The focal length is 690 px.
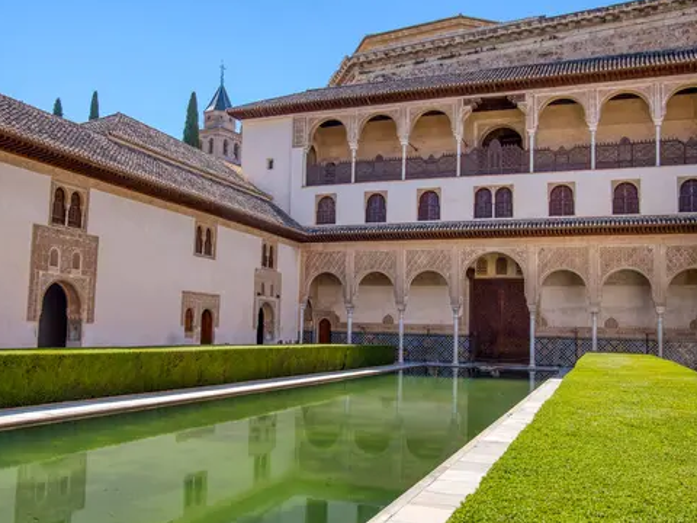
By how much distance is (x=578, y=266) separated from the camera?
19.8 metres

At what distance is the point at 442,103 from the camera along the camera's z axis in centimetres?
2203

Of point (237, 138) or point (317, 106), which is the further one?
point (237, 138)

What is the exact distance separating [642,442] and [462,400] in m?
7.55

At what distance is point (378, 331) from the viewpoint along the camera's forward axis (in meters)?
23.1

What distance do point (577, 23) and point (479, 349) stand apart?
45.8 feet

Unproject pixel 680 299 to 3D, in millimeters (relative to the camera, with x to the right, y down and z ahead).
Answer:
(9623, 1118, 20051)

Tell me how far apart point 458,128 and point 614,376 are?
43.2ft

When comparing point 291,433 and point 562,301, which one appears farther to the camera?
point 562,301

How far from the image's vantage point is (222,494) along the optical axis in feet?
17.0

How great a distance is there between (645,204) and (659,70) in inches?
146

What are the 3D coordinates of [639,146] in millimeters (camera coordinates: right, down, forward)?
(8562, -3392, 20406)

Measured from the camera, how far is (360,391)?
1356 cm

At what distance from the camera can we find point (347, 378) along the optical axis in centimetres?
1605

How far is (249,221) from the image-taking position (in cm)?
1922

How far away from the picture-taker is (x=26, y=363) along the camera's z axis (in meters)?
9.18

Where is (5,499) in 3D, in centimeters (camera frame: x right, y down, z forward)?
(-243, 168, 487)

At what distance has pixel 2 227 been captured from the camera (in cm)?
1184

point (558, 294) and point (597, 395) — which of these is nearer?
point (597, 395)

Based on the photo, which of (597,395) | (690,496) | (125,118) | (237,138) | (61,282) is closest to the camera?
(690,496)

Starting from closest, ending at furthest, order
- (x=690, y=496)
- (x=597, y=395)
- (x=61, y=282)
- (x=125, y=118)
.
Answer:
(x=690, y=496)
(x=597, y=395)
(x=61, y=282)
(x=125, y=118)

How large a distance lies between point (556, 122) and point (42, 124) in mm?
15551

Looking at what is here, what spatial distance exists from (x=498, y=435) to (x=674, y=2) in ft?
78.0
